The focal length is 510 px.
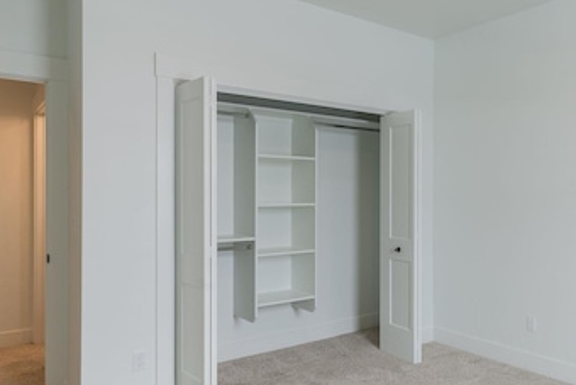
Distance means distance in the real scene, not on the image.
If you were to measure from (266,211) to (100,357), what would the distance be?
1934 millimetres

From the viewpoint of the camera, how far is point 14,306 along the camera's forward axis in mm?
5127

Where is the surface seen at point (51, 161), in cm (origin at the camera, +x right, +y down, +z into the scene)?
(-146, -19, 361)

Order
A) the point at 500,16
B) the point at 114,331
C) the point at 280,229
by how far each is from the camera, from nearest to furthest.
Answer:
the point at 114,331, the point at 500,16, the point at 280,229

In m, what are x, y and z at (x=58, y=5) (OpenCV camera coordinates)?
(-1.41, -1.19, 3.61)

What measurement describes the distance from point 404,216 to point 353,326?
57.2 inches

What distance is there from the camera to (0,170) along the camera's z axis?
5109 millimetres

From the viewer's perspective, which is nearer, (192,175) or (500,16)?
(192,175)

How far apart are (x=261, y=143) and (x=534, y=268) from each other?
8.28ft

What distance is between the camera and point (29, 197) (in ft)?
17.0

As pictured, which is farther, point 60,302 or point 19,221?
point 19,221

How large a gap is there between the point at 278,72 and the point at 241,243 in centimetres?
148

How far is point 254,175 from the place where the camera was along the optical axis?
422 centimetres

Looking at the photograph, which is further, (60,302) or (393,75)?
(393,75)

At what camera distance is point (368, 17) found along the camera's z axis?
419cm

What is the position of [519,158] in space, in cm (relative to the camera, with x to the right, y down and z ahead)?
(184, -27, 380)

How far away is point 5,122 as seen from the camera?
513 cm

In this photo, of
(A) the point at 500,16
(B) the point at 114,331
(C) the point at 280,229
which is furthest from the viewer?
(C) the point at 280,229

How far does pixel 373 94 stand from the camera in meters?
4.27

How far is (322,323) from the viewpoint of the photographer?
485 centimetres

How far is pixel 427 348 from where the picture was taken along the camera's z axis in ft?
14.4

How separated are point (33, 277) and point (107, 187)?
2380 mm

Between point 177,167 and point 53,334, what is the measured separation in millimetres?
1376
